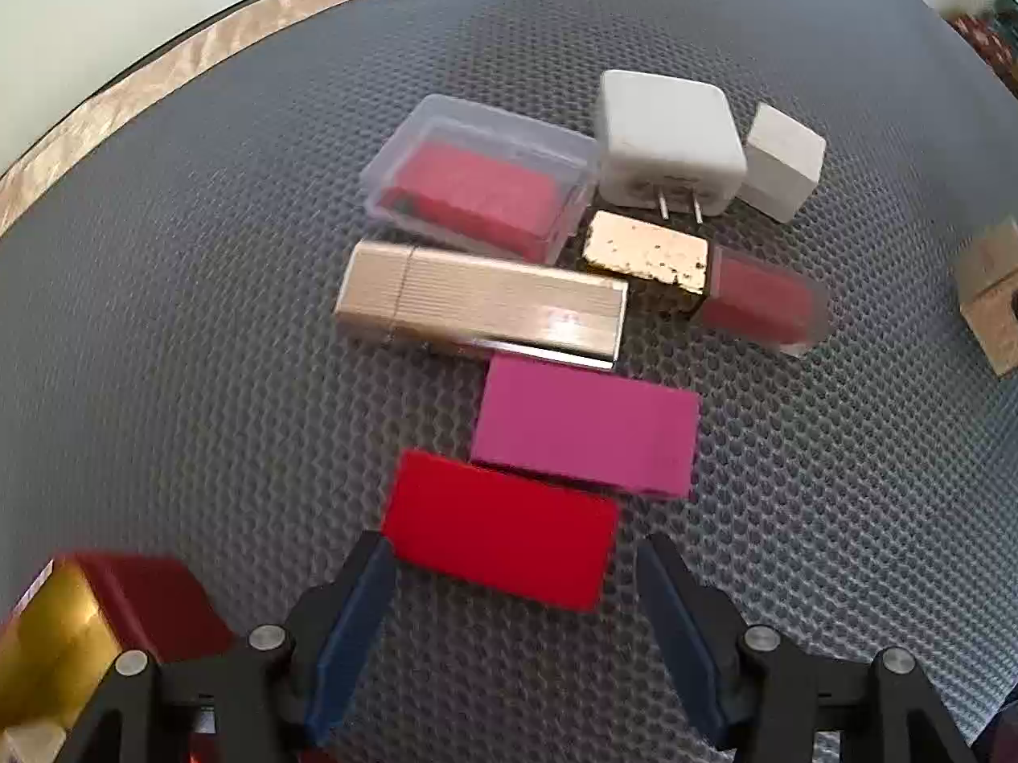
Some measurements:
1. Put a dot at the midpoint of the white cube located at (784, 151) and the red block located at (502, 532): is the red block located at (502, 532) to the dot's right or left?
left
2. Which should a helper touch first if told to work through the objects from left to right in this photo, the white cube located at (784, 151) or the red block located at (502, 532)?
the red block
